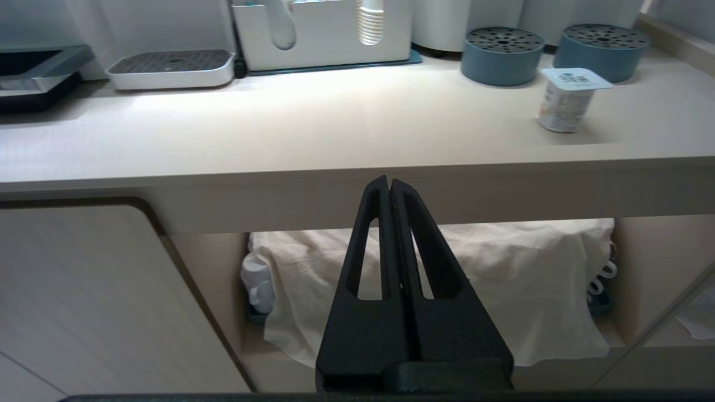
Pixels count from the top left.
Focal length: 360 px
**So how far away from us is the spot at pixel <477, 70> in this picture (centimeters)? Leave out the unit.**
56.0

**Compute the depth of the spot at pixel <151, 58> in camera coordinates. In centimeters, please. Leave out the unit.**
60.9

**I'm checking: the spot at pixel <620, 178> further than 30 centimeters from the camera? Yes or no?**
yes

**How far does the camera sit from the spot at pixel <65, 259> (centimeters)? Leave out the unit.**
49.1

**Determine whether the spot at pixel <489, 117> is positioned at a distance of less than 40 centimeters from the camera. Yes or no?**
no

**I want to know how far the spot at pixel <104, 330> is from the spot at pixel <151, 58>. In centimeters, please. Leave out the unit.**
47.3

